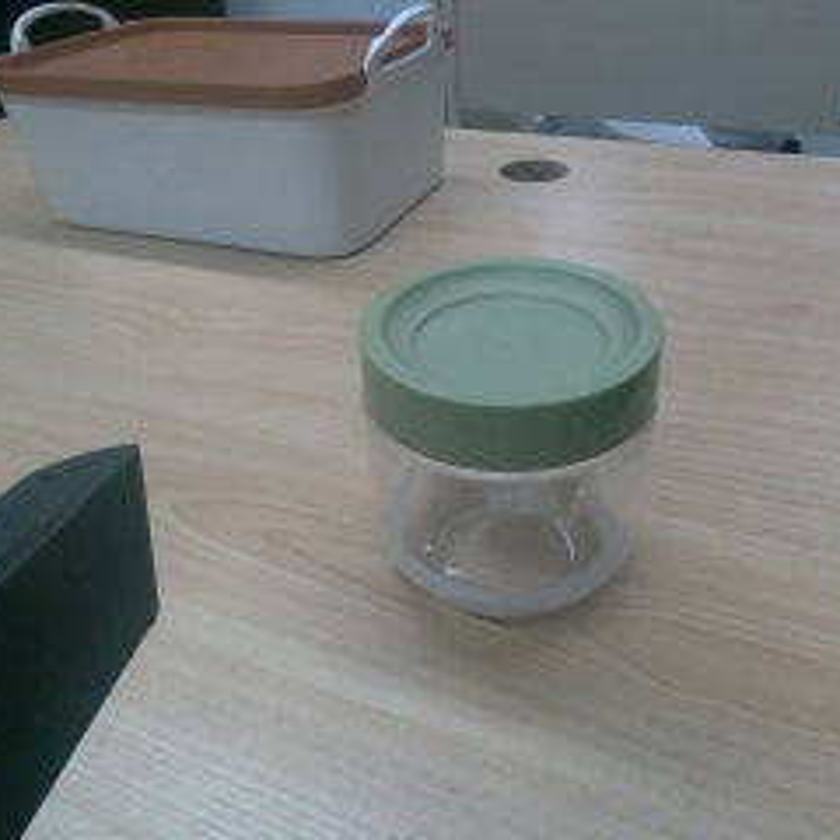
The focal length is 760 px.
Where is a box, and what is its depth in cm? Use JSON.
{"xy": [222, 124], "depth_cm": 48.4}
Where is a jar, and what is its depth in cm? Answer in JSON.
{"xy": [512, 432], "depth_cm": 20.9}
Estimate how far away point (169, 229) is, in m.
0.56
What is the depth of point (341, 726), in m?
0.24
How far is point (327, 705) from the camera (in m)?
0.25
